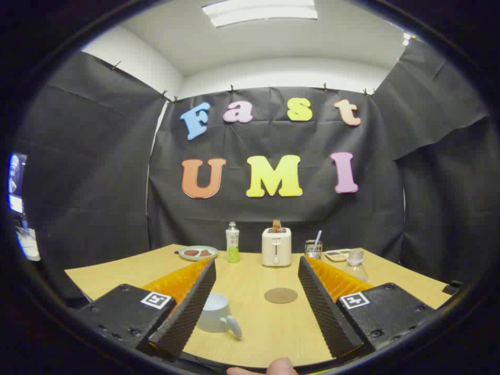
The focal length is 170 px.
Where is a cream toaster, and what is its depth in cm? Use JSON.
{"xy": [276, 247], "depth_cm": 65.9}
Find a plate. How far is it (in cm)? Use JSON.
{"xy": [198, 253], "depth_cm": 73.5}
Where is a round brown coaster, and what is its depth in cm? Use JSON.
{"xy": [280, 295], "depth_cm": 39.1}
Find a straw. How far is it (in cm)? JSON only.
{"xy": [319, 236], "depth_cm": 77.6}
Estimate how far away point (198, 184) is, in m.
1.05
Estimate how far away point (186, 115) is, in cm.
118.9
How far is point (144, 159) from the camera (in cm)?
104.3
